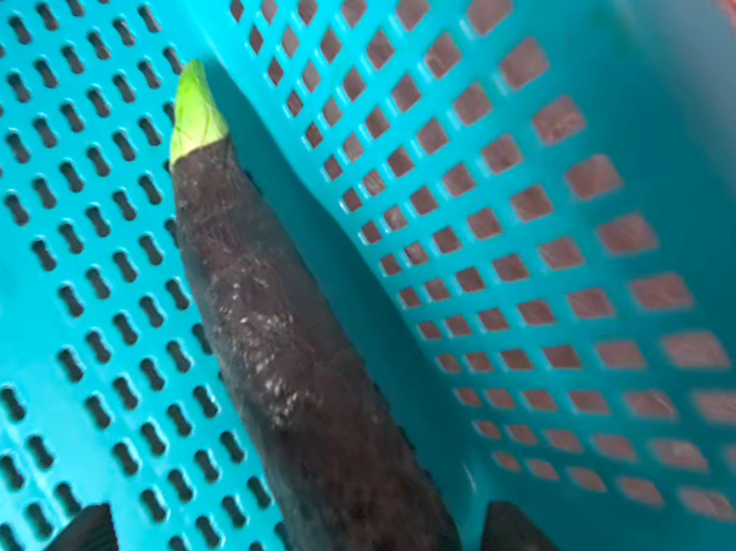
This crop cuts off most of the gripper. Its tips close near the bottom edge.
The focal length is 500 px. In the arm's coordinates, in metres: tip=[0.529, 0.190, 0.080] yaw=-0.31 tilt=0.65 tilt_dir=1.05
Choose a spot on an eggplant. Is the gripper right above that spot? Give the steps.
Eggplant: at (373, 532)
Where the gripper would land: (283, 496)
Error right in the image ≈ 0.021 m
Error up in the image ≈ -0.006 m
Image right, in the arm's axes = (cos(yaw), sin(yaw)) = (cos(-0.31), sin(-0.31)) = (0.952, -0.305)
Image up, in the arm's axes = (-sin(yaw), cos(yaw)) = (0.305, 0.952)
Move = error right × image right + error up × image up = 0.021 × (0.952, -0.305) + (-0.006) × (0.305, 0.952) = (0.018, -0.012) m
Target = tip + move = (0.529, 0.190) + (0.018, -0.012) = (0.547, 0.178) m
Length of the move = √(0.018² + (-0.012)²) = 0.022 m
Lined up (within 0.02 m)? 0.022 ≥ 0.02, so no
